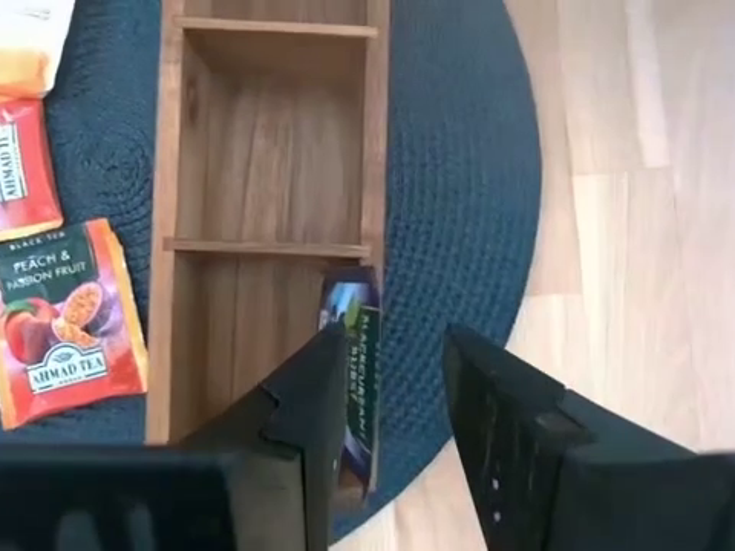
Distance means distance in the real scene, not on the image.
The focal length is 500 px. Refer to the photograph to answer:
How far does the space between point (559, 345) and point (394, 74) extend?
0.14 meters

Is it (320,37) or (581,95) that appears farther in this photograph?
(581,95)

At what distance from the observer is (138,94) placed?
0.21 m

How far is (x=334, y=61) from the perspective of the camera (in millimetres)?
191

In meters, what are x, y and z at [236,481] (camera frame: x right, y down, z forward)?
(-0.010, 0.016, 0.038)

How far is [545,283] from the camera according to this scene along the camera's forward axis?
22.7 cm

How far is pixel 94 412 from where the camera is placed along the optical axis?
0.21 meters

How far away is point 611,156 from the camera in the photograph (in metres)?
0.23

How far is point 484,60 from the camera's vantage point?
0.23 m

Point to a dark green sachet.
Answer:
(354, 375)

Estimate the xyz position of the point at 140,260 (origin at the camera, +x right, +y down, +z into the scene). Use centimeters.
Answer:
(-9.9, -0.6, 21.2)

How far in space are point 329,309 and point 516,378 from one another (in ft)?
0.27

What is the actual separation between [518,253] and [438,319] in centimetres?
4.6

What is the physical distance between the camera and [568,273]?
22.8 cm

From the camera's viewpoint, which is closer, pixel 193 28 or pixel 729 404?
pixel 193 28

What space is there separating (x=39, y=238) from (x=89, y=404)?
7.4 centimetres

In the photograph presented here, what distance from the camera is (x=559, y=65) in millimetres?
231
